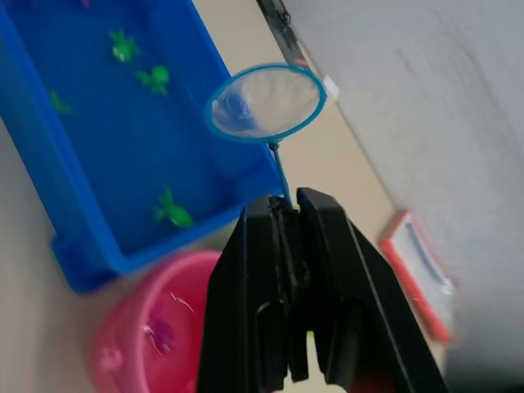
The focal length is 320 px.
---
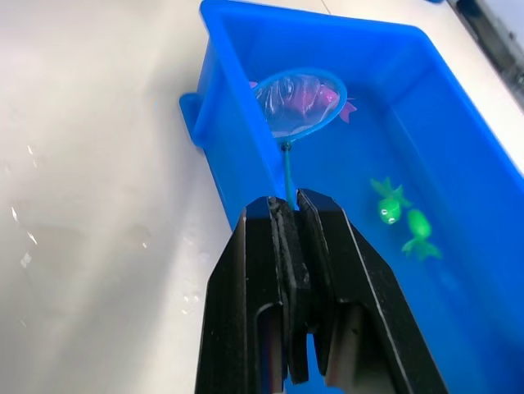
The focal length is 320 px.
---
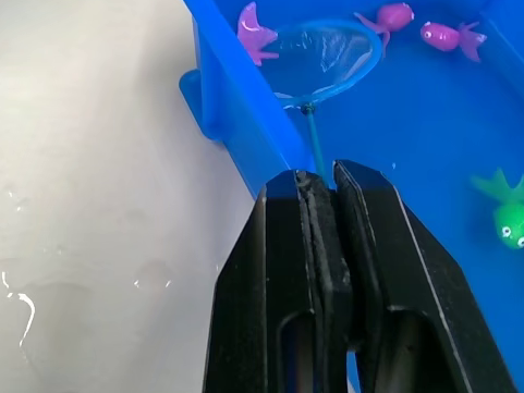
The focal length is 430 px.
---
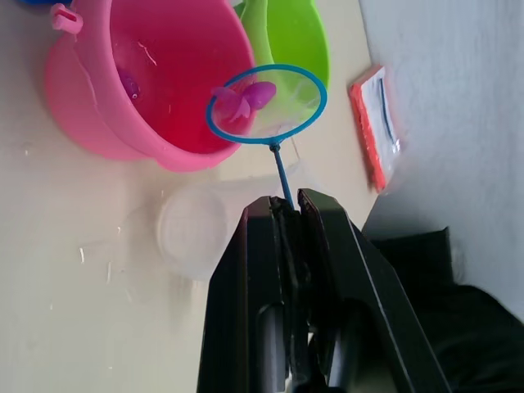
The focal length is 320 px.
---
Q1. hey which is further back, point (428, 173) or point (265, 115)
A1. Measured from the camera, the farther of point (428, 173) and point (265, 115) is point (428, 173).

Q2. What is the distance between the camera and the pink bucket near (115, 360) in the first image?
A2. The depth at the pink bucket near (115, 360) in the first image is 213mm.

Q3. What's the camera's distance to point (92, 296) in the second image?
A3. Point (92, 296) in the second image appears at a camera distance of 174mm.

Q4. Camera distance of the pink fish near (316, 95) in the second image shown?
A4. Seen from the camera, the pink fish near (316, 95) in the second image shown lies at a depth of 200mm.

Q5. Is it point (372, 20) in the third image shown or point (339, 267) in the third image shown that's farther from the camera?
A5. Of point (372, 20) in the third image shown and point (339, 267) in the third image shown, the one sitting further away is point (372, 20) in the third image shown.

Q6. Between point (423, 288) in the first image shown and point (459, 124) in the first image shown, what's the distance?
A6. The estimated distance from point (459, 124) in the first image shown to point (423, 288) in the first image shown is 322mm.

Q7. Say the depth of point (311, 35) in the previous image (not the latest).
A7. Seen from the camera, point (311, 35) in the previous image (not the latest) lies at a depth of 216mm.

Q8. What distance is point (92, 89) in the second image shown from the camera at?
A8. Point (92, 89) in the second image shown appears at a camera distance of 234mm.

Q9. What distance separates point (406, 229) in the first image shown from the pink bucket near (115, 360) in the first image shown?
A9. Measured point to point, point (406, 229) in the first image shown and the pink bucket near (115, 360) in the first image shown are 597mm apart.

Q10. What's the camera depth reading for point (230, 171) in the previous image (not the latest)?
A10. The depth of point (230, 171) in the previous image (not the latest) is 232mm.

